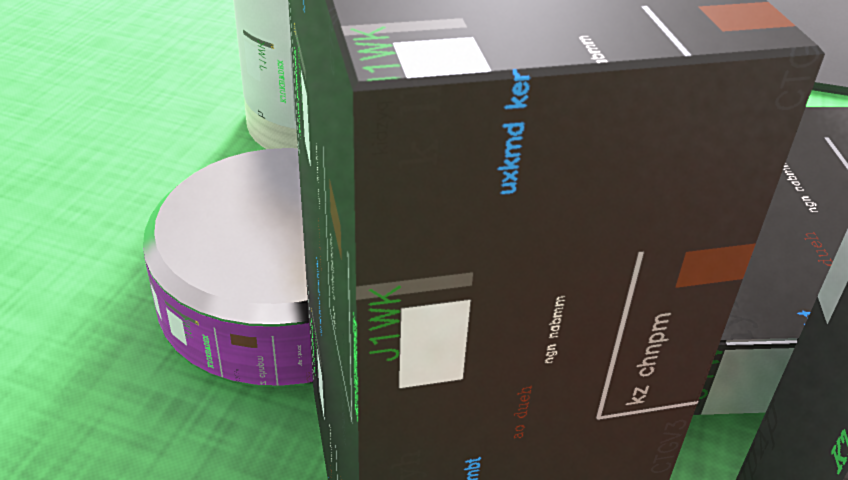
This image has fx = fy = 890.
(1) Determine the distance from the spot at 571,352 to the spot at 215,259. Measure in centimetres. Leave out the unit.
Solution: 15.0
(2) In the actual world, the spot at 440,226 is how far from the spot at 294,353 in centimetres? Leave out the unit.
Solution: 15.1
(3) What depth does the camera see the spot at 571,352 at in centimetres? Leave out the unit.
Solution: 14.0
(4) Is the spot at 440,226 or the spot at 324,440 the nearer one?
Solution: spot at 440,226
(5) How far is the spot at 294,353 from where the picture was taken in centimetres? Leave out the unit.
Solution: 25.8
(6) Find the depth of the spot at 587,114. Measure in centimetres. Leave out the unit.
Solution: 11.0
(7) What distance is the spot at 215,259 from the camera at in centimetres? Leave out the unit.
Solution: 26.3
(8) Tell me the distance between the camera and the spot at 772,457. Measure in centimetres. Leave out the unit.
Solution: 22.0
